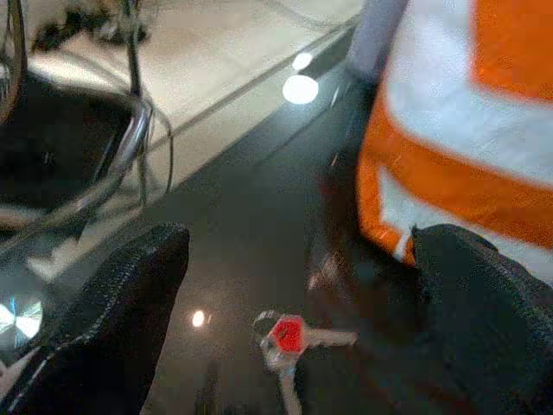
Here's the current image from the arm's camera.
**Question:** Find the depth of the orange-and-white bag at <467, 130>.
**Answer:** about 0.151 meters

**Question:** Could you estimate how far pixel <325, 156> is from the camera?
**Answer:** about 0.286 meters

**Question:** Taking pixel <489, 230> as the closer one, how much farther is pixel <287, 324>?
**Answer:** about 0.037 meters

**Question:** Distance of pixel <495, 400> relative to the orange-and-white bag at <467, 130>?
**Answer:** about 0.117 meters

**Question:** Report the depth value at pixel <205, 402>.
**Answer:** about 0.185 meters

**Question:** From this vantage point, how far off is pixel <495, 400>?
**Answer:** about 0.067 meters

